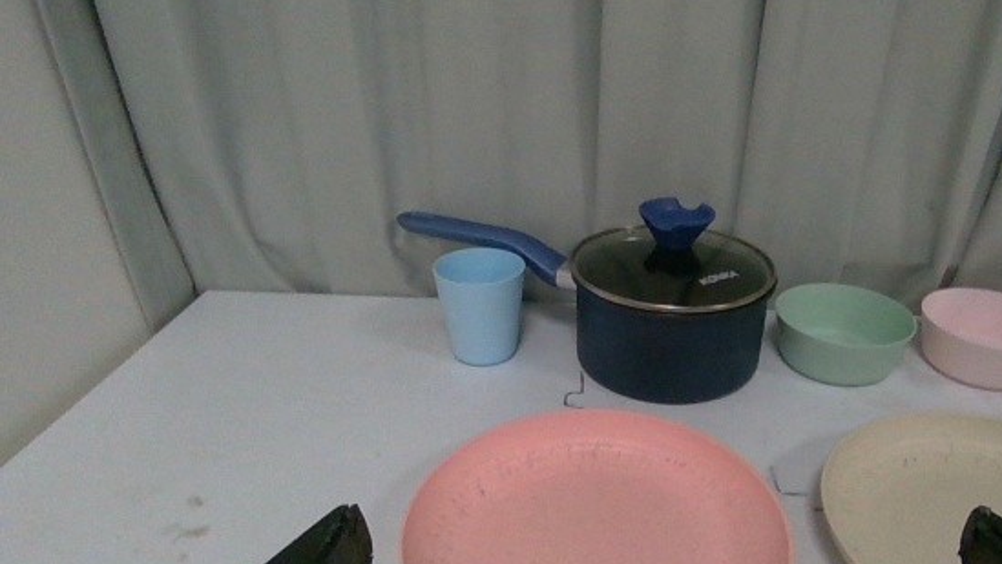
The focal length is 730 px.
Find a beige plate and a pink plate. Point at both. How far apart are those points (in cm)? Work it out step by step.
Beige plate: pixel (906, 477), depth ≈ 50.4 cm
Pink plate: pixel (597, 553), depth ≈ 43.8 cm
Offset in the image plane ≈ 21.8 cm
Depth offset = 50.4 − 43.8 = 6.6 cm
Distance = √(offset in the image plane² + depth offset²) = √(21.8² + 6.6²) = 22.8 cm
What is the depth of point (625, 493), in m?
0.485
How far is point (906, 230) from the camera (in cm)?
67.4
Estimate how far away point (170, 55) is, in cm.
58.1
